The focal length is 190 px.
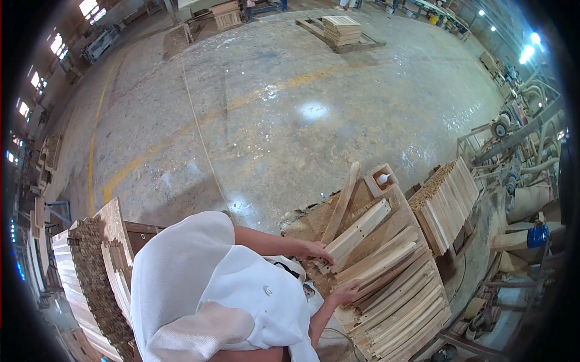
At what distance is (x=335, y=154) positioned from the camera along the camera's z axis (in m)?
1.60

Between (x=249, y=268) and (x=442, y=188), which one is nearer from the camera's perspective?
(x=249, y=268)

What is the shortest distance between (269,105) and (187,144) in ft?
2.97

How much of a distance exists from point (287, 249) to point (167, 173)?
162.0cm

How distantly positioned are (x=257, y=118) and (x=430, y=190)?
64.58 inches

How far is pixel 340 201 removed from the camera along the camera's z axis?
73.3 centimetres

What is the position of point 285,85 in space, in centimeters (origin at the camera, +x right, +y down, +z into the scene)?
(-6.1, -104.6, 178.7)

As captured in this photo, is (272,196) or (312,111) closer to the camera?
(272,196)

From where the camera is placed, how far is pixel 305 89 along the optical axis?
1.79 m

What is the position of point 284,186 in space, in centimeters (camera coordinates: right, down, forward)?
(-6.0, 3.0, 150.4)

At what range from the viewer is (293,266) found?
2.032 feet

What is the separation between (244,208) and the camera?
145.7cm

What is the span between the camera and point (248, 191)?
1496 millimetres

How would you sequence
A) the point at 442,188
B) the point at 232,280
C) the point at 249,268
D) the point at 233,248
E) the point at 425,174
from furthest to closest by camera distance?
the point at 425,174 → the point at 442,188 → the point at 249,268 → the point at 233,248 → the point at 232,280

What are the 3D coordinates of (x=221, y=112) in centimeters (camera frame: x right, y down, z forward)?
(-71.5, -71.4, 169.0)

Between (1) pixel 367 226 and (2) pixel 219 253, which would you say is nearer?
(2) pixel 219 253

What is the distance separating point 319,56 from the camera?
1.95 m

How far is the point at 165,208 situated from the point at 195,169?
46.9cm

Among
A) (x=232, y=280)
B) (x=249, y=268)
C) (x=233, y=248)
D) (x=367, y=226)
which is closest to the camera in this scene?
(x=232, y=280)

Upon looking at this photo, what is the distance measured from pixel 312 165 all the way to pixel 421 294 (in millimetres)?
1269

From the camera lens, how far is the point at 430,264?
62.0cm

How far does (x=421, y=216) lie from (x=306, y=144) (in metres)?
1.11

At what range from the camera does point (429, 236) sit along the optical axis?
1.02 m
